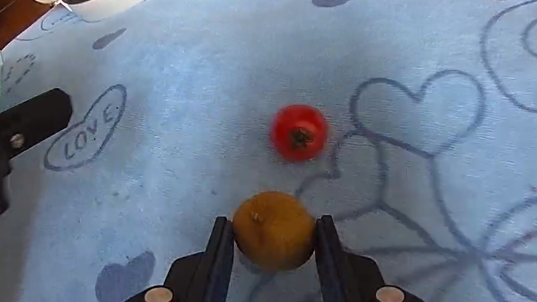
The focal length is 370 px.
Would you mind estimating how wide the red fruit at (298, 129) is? 28 millimetres wide.
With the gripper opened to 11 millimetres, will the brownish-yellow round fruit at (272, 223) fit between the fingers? Nope.
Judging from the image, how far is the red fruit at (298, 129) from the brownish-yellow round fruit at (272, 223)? Somewhere around 67 millimetres.
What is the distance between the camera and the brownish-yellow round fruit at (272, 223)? Roughly 112 millimetres from the viewpoint.
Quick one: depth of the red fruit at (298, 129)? Close to 172 millimetres.
